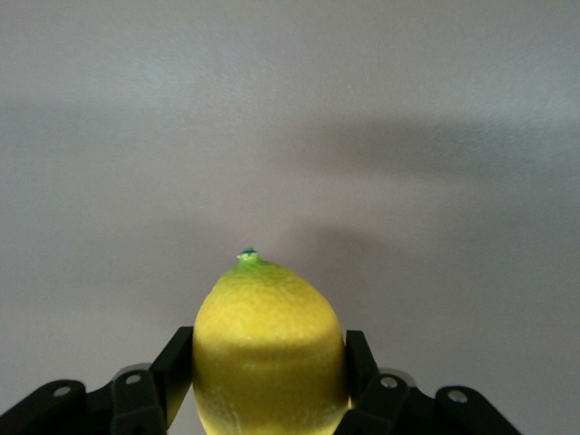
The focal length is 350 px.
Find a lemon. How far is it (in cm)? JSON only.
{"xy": [270, 376], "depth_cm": 12.0}
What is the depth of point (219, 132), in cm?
21.9
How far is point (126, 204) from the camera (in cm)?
23.6
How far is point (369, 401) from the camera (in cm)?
10.0
